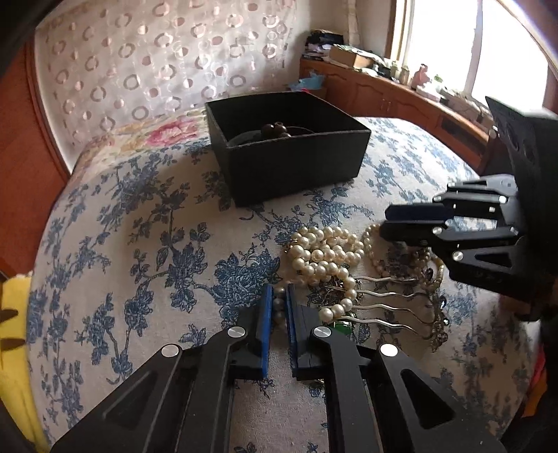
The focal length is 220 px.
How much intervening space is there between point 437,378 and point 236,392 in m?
0.13

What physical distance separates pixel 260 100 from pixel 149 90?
1.86 m

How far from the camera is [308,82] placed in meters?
1.46

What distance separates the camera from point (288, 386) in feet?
0.32

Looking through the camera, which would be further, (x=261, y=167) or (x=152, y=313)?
(x=261, y=167)

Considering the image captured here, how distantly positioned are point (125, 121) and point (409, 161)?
210.1 centimetres

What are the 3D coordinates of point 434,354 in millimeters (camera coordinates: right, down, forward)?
(107, 81, 102)

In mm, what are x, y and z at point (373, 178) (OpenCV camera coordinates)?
(102, -63, 210)

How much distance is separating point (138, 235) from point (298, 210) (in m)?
0.14

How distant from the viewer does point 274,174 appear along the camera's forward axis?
16.0 centimetres

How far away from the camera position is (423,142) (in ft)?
0.98

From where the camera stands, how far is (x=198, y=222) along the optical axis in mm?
164

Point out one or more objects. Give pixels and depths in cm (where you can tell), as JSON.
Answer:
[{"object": "cluttered wooden cabinet", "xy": [401, 94], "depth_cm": 98.6}, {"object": "open black box", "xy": [296, 164], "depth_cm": 16.0}, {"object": "white pearl necklace", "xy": [321, 254]}]

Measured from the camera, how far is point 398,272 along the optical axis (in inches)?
5.60

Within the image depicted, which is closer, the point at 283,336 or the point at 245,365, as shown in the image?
the point at 245,365

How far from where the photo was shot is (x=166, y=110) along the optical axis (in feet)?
4.87

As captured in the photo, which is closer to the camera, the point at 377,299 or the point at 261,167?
the point at 377,299

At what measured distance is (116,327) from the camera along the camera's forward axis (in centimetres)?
10.6
